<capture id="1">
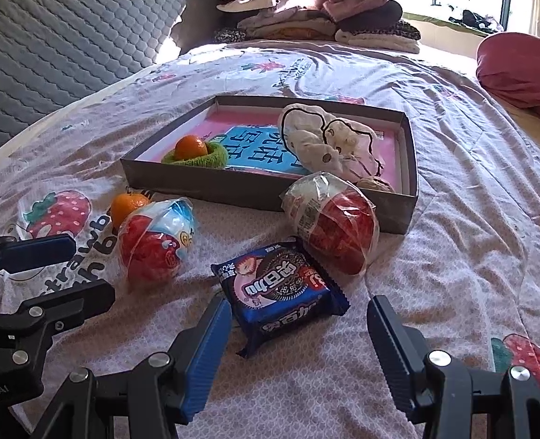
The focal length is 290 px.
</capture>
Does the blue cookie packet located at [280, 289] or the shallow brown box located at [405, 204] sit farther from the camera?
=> The shallow brown box
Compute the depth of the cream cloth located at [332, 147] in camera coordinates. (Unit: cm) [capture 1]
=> Around 26.7 centimeters
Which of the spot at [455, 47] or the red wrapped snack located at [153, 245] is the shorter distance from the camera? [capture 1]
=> The red wrapped snack located at [153, 245]
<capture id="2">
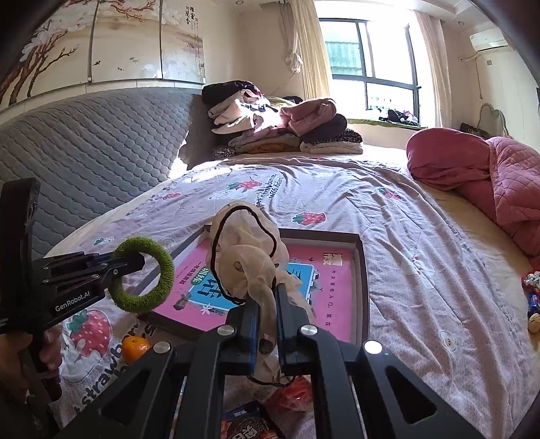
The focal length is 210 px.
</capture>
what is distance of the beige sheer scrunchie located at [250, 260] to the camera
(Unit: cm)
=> Around 11.5 centimeters
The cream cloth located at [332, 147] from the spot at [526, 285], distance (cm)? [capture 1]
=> Around 21.8 centimeters
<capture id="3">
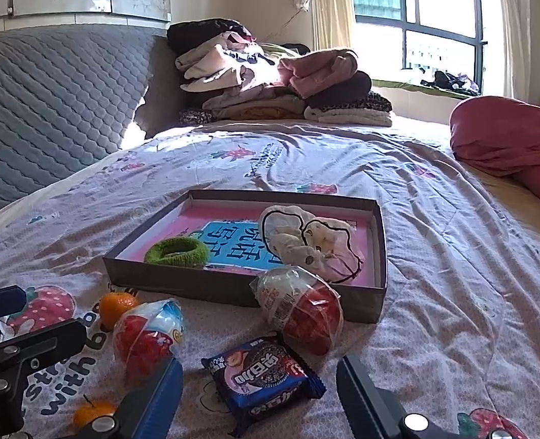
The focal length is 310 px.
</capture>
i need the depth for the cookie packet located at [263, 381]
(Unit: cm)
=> Around 18.1 centimeters
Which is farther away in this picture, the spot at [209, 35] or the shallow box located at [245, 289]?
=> The spot at [209, 35]
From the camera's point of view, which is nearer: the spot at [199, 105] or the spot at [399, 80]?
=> The spot at [199, 105]
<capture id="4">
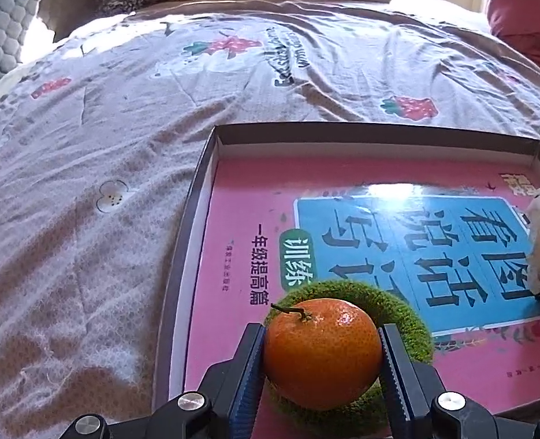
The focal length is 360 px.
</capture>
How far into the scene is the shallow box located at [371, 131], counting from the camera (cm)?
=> Around 27.3 centimeters
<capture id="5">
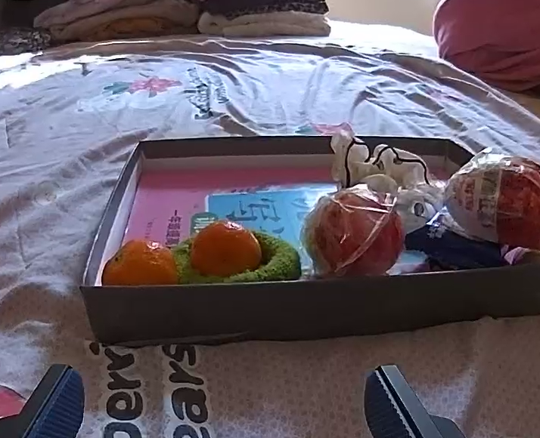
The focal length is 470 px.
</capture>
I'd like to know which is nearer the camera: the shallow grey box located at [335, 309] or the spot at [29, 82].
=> The shallow grey box located at [335, 309]
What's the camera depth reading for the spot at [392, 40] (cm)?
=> Around 129.8 centimeters
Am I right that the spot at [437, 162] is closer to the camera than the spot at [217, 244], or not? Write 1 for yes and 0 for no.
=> 0
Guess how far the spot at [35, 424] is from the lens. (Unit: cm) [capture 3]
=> Around 15.4 centimeters
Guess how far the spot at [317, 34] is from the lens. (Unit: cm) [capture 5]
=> Around 129.3 centimeters
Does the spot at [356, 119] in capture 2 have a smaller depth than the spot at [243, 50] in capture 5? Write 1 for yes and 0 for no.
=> 0
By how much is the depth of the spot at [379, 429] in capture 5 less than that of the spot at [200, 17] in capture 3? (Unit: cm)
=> 196.8 centimeters
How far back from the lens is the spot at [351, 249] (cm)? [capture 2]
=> Around 32.9 centimeters
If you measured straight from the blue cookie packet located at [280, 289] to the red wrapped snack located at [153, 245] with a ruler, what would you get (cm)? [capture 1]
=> Around 8.3 centimeters
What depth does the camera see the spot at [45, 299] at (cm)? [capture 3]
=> Around 28.5 centimeters
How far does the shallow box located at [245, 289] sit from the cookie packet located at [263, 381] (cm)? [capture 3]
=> Around 10.6 centimeters
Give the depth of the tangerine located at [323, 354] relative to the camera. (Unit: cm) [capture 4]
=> Around 9.5 centimeters
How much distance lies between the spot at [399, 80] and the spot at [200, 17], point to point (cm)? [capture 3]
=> Around 184.0 centimeters
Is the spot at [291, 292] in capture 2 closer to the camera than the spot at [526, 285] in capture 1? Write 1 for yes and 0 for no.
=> 1
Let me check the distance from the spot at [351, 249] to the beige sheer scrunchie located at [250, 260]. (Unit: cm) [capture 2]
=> Around 26.2 centimeters
